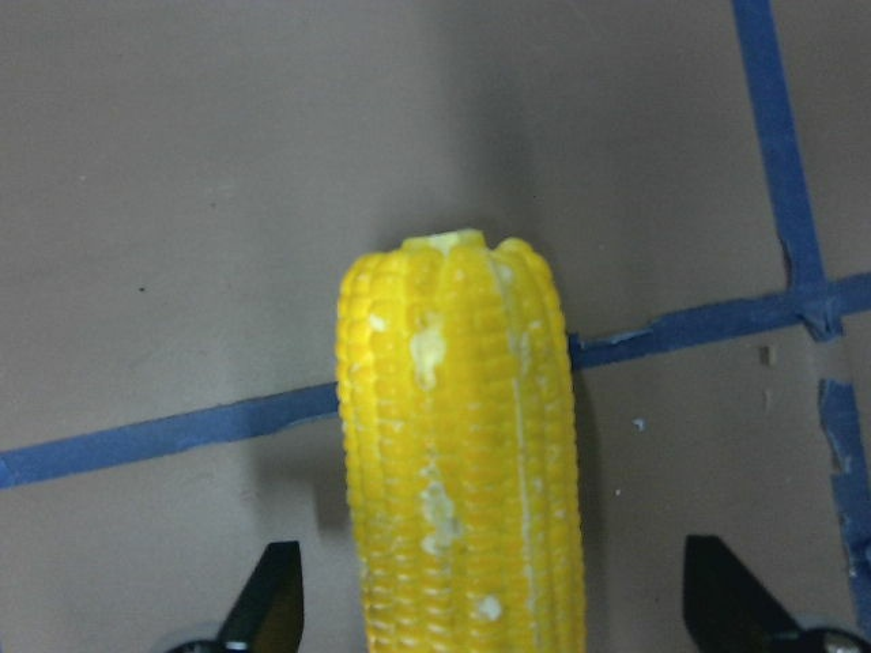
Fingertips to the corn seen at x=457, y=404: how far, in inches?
The gap is 2.3 in.
